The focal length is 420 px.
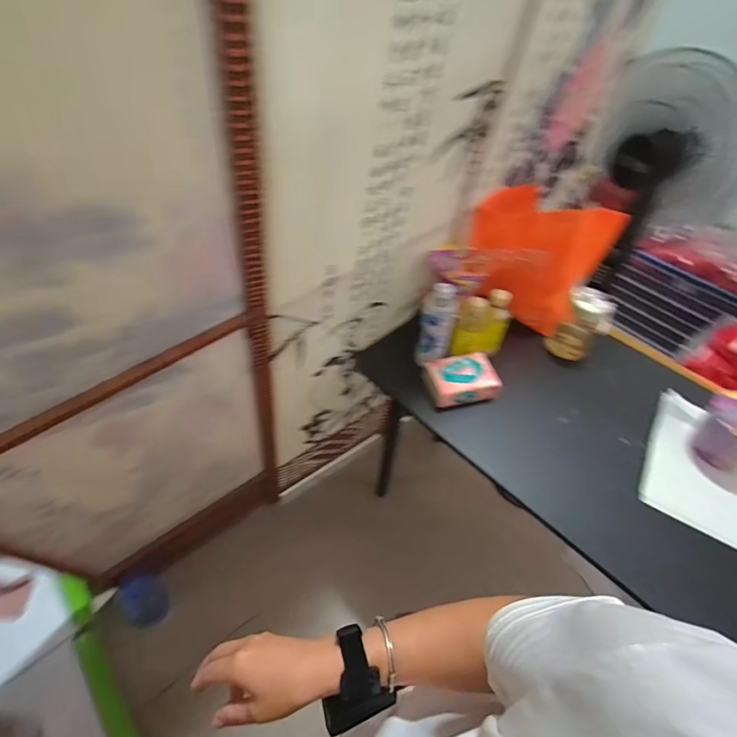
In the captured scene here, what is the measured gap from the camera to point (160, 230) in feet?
1.522

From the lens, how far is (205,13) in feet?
1.135

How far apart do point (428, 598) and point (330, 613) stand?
1.067ft

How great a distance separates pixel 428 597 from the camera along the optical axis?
1386mm

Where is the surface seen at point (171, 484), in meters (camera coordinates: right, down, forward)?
(-0.426, 0.251, 0.902)

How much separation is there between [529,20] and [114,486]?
1070mm

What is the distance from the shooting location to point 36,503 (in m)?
0.626

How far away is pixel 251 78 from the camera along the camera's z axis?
39.8cm

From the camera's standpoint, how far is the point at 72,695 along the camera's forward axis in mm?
1001

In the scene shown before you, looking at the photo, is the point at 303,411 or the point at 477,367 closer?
the point at 477,367

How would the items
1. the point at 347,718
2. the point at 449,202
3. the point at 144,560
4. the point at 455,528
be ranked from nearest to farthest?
the point at 347,718, the point at 449,202, the point at 144,560, the point at 455,528

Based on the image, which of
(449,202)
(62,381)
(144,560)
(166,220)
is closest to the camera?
(166,220)

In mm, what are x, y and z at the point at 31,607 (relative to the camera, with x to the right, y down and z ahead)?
(-915, 648, 1131)

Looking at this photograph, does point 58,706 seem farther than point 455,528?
No

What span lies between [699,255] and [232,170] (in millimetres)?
2036

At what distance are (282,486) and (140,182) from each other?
1.183 m

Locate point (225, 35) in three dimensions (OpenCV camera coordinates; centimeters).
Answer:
(-12.8, -29.6, 36.6)

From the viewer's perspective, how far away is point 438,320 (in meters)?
0.877

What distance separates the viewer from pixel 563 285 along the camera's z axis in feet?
3.100

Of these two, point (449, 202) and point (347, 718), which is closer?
point (347, 718)

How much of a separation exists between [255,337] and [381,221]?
296 millimetres

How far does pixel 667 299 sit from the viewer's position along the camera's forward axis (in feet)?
6.861

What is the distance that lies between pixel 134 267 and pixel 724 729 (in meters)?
0.562
